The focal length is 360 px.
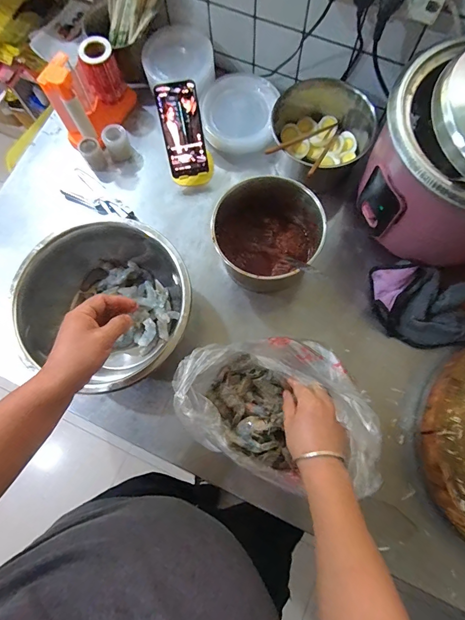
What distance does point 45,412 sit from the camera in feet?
1.34

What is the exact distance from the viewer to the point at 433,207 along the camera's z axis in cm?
59.7

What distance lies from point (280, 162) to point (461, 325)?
474 millimetres

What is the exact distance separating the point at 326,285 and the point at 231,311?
0.19 metres

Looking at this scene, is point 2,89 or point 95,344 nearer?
point 95,344

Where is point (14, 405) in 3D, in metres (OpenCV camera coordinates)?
(-0.235, 0.103, 0.391)

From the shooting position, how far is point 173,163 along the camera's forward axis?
0.72 metres

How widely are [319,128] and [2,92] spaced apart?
1404mm

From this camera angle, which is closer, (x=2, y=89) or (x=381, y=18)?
(x=381, y=18)

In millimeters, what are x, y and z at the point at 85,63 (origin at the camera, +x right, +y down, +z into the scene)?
(-285, -476, 719)

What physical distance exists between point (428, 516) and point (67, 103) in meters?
0.95

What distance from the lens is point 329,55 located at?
70.1cm

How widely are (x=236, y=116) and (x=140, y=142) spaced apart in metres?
0.21

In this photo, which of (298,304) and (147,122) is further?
(147,122)

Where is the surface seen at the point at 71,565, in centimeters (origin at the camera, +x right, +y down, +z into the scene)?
(-14.2, 22.5, 31.7)

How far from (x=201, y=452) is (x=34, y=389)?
315mm

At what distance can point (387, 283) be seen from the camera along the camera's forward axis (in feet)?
2.08

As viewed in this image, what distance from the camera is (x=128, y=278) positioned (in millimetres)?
679

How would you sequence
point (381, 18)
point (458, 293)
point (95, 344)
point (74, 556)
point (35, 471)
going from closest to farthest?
point (74, 556) → point (95, 344) → point (381, 18) → point (458, 293) → point (35, 471)

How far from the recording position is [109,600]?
0.28m

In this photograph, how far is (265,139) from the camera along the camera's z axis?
0.73 metres

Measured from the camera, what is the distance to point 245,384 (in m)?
0.59

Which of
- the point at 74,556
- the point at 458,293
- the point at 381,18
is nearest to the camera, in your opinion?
the point at 74,556
